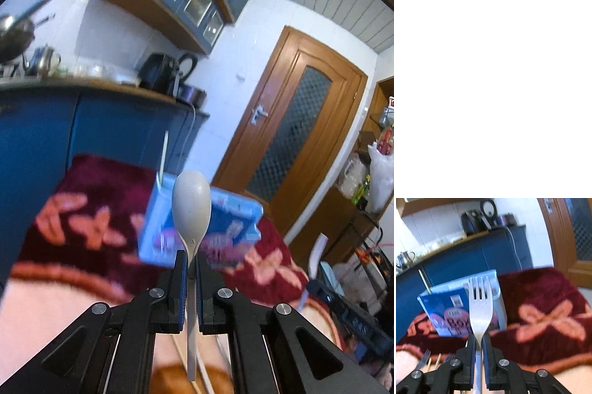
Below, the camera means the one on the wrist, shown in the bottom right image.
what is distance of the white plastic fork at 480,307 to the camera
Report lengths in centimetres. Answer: 12.6cm.
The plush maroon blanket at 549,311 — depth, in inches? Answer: 11.1in.
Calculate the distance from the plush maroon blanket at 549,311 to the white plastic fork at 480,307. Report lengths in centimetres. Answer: 21.8cm.
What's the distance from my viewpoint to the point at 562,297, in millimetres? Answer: 296mm.
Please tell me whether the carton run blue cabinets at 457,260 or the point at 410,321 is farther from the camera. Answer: The carton run blue cabinets at 457,260.
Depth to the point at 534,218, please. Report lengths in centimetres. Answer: 119.3cm.
